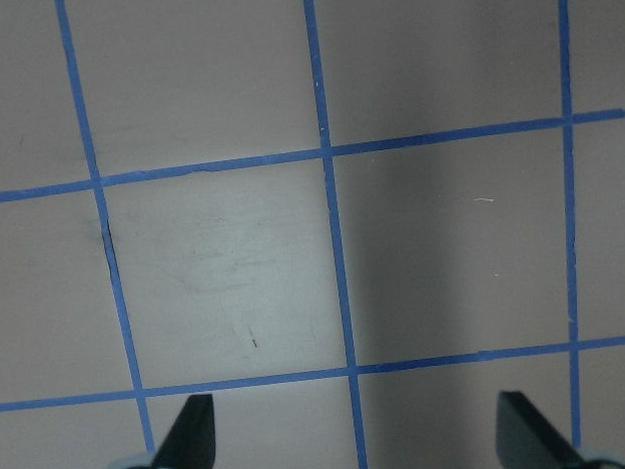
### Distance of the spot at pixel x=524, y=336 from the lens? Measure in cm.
Around 49.6 centimetres.

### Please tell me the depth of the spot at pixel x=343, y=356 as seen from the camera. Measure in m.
I'd estimate 0.508 metres.

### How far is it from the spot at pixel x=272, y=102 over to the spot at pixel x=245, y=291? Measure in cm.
Around 19.8 centimetres, point to point.

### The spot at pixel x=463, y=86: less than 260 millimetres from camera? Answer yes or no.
No

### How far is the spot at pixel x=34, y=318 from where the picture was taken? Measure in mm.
Approximately 512 millimetres.

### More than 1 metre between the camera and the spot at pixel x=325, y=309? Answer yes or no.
No

